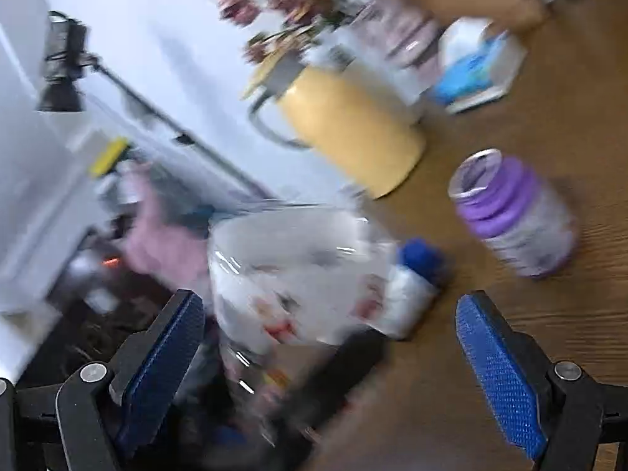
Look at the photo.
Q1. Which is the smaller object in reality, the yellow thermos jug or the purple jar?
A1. purple jar

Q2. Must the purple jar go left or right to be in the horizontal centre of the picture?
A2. left

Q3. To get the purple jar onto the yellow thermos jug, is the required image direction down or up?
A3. up

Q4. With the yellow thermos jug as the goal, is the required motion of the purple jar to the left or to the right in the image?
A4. left

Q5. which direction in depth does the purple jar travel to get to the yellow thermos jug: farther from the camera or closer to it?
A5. farther

